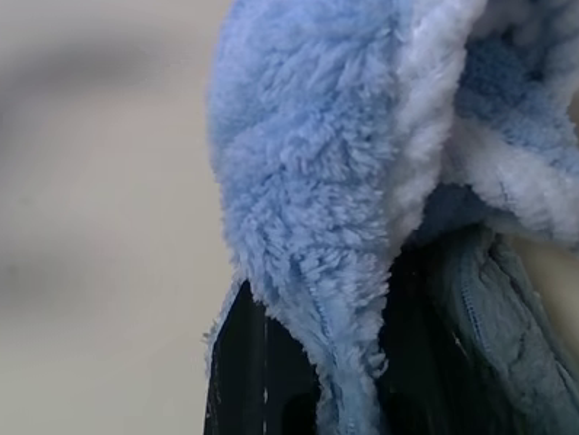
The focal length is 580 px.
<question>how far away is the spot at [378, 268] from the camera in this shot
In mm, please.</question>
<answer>80 mm</answer>
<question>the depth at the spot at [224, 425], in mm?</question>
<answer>76 mm</answer>
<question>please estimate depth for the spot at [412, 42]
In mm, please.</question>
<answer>75 mm</answer>
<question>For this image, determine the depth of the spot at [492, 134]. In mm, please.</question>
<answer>92 mm</answer>
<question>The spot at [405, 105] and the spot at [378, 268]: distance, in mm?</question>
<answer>22 mm</answer>
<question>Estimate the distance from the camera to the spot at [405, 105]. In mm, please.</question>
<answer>76 mm</answer>
